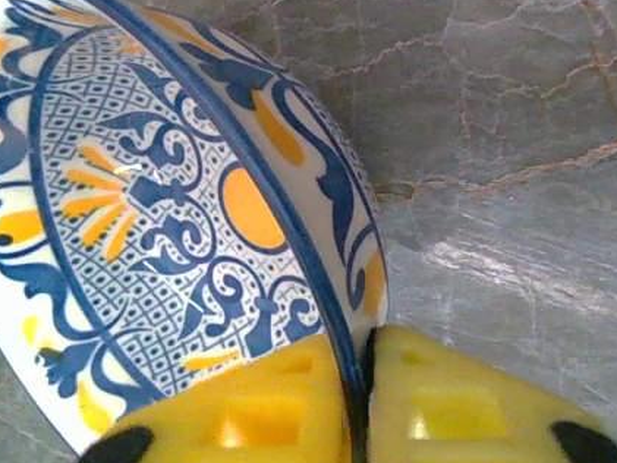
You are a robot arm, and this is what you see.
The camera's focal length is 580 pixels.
The blue-flowered bowl at 157,208 sits 3 inches from the gripper's fingertips.
